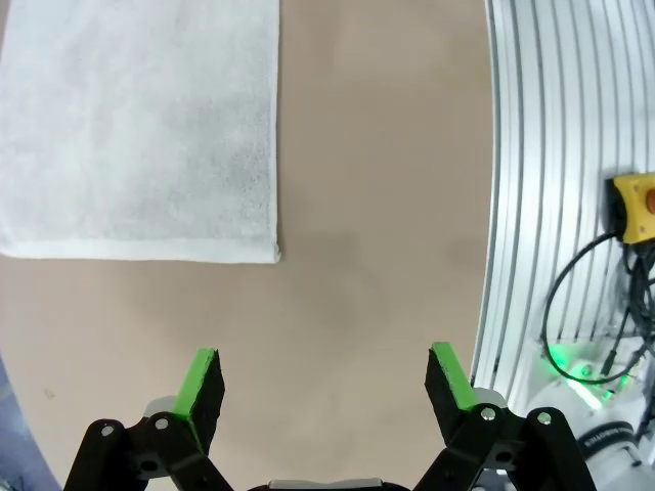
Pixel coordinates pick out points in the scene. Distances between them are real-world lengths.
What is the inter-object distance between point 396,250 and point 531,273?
0.237 m

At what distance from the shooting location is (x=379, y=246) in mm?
280

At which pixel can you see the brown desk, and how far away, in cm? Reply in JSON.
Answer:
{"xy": [379, 205], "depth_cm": 27.3}

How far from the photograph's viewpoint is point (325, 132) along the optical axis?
26.4cm

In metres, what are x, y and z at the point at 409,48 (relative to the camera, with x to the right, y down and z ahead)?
(0.062, -0.151, 0.243)

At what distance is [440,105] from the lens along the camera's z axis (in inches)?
9.86

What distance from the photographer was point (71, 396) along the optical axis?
0.360m

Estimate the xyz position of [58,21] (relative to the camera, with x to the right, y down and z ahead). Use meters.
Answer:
(-0.276, -0.238, 0.256)

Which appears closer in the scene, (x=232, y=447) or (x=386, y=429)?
(x=386, y=429)

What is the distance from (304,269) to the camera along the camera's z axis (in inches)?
11.41

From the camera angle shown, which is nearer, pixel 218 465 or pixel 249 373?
pixel 249 373

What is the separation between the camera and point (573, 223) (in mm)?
386

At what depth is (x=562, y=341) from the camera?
41.9cm

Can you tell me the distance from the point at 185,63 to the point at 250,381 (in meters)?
0.280

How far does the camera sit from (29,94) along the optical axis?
0.277 metres

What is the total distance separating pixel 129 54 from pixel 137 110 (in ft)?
0.181

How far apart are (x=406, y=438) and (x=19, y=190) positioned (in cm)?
47.8
